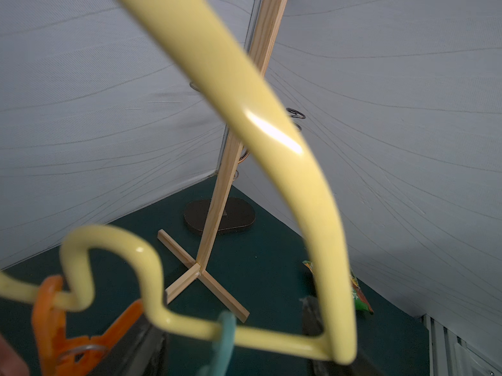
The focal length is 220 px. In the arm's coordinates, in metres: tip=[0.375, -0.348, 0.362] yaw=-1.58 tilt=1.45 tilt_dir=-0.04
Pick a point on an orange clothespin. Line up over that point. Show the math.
Orange clothespin: pixel (59, 358)
Going straight down, the gripper lands: below the image
Offset right in the image ≈ -0.073 m
Offset up in the image ≈ -0.010 m, ignoring height (the point only appears above the landing spot because of the viewpoint)
Image right, in the arm's axes = (cos(yaw), sin(yaw)) = (cos(-1.58), sin(-1.58)) = (-0.009, -1.000)
Image up, in the arm's axes = (-sin(yaw), cos(yaw)) = (1.000, -0.009)
Move = offset right × image right + offset up × image up = -0.073 × (-0.009, -1.000) + (-0.010) × (1.000, -0.009) = (-0.009, 0.073) m
Goal = tip + move = (0.375, -0.348) + (-0.009, 0.073) = (0.366, -0.275) m
Length of the move = √((-0.009)² + 0.073²) = 0.074 m
Already lined up (within 0.02 m)? 0.074 ≥ 0.02, so no
